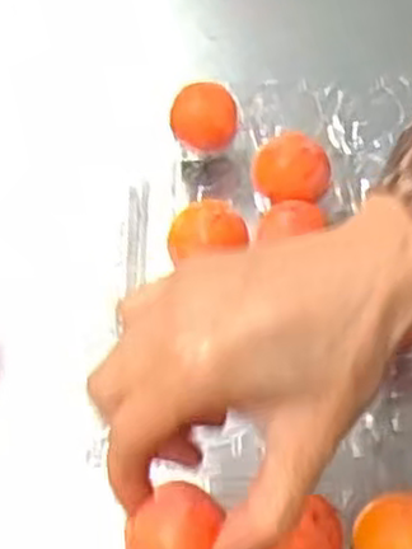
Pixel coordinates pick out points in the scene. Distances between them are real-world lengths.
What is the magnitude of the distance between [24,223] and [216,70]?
171 mm

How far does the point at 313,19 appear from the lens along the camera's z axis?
2.027 ft

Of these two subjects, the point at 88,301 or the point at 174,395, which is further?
the point at 88,301

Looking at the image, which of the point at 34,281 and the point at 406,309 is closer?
the point at 406,309

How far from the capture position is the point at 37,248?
498mm

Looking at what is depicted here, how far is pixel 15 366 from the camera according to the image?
0.459 meters

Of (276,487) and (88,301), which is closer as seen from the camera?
(276,487)

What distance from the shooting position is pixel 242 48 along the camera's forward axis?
0.599 meters

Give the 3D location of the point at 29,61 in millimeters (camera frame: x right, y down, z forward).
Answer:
(-112, -137, 596)

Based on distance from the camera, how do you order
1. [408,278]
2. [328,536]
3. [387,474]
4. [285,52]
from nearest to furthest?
[408,278], [328,536], [387,474], [285,52]

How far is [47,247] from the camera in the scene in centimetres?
50.1

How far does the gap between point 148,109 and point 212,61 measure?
5.6 centimetres

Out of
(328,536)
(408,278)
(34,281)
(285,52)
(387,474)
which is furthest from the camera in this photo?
(285,52)

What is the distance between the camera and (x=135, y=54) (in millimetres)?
595

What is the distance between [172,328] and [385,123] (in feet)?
0.888

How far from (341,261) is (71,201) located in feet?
0.828

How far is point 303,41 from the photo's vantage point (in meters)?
0.605

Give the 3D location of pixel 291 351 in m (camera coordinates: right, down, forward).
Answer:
(0.028, 0.025, 0.300)

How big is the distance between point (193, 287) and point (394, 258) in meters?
0.070

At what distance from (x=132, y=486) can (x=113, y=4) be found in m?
0.382

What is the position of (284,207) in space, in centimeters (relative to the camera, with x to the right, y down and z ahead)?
(4.0, -3.4, 46.4)

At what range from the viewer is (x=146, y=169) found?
55.1cm

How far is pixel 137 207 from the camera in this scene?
1.778 ft
